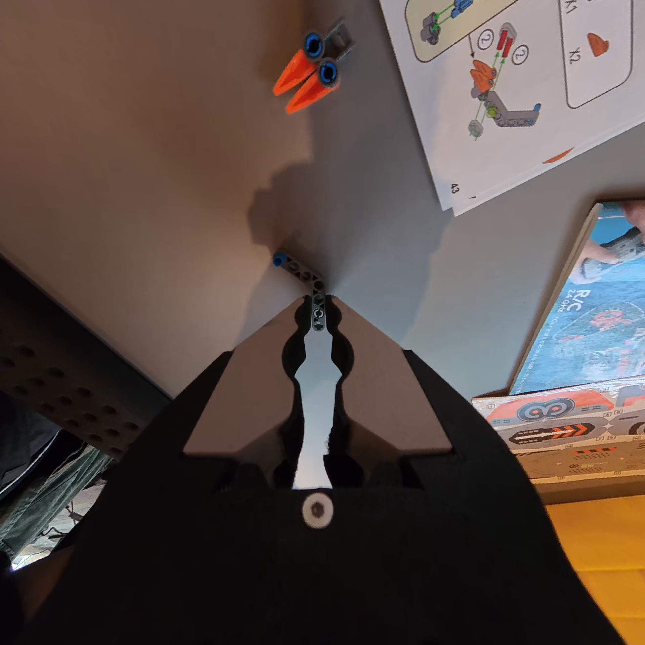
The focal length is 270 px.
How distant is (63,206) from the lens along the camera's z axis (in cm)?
14.0

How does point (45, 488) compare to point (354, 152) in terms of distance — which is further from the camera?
point (45, 488)

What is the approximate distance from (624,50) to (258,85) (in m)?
0.126

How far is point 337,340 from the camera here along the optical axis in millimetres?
107

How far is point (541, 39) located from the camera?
0.090 meters

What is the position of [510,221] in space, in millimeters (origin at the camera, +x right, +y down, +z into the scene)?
(87, -47, 125)

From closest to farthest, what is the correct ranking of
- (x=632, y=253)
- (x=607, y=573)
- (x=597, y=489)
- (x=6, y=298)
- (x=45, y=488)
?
1. (x=632, y=253)
2. (x=6, y=298)
3. (x=607, y=573)
4. (x=597, y=489)
5. (x=45, y=488)

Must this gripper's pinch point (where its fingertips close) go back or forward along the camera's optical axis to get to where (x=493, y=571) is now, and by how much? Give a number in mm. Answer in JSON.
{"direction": "back", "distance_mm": 110}

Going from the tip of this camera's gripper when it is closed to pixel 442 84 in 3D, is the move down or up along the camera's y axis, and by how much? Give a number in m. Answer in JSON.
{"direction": "up", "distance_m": 0.074}

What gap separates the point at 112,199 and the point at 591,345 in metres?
0.270

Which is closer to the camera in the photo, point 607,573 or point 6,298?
point 6,298

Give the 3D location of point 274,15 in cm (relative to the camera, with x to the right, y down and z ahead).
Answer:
(-1.7, -10.7, 9.4)

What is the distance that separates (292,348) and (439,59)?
0.115m

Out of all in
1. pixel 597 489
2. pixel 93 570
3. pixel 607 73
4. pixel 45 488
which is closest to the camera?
pixel 93 570

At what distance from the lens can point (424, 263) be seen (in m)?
0.140

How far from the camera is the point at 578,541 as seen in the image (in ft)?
0.766

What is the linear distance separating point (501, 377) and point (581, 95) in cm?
14.6

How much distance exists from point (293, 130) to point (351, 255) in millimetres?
60

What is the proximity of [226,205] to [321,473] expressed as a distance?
0.255 metres

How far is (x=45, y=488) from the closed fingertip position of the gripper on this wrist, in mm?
592

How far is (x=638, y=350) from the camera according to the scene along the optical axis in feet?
0.506

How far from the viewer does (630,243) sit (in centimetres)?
12.0

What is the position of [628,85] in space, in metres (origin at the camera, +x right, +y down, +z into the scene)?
(0.107, -0.083, 0.095)

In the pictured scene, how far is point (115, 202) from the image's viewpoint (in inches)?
5.36

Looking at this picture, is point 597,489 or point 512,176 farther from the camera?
point 597,489

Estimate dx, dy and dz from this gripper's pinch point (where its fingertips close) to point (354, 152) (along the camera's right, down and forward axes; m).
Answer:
(0.015, -0.059, -0.038)

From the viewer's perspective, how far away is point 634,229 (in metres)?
0.116
